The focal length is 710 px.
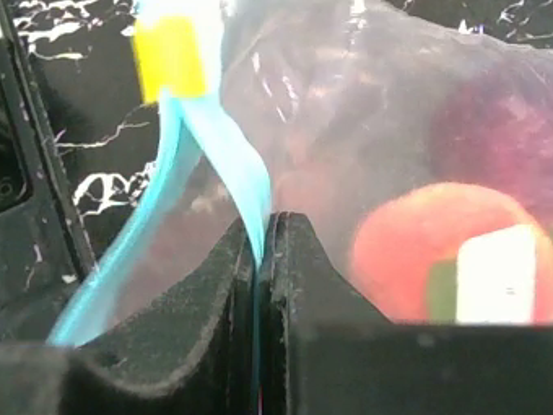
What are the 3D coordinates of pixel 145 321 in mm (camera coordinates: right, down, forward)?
(-16, 14, 88)

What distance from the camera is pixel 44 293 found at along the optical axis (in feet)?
1.471

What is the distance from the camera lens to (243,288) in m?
0.113

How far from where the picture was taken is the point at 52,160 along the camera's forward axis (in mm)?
471

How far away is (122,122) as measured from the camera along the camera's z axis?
18.46 inches

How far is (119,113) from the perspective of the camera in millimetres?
471

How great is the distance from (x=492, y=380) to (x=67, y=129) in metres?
0.470

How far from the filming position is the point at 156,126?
46.4 cm

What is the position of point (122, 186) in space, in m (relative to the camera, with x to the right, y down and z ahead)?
(-0.098, -0.014, 0.456)

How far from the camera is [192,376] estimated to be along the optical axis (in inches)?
2.55

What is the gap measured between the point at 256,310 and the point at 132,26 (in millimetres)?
411

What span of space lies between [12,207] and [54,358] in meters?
0.456

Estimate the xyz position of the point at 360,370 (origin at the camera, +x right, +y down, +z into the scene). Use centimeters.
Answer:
(0.5, 0.9, 3.9)

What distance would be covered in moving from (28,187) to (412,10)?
27.6cm

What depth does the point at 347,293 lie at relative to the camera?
0.319 feet

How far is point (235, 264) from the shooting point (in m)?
0.111

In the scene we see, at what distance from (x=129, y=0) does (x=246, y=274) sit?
420 mm
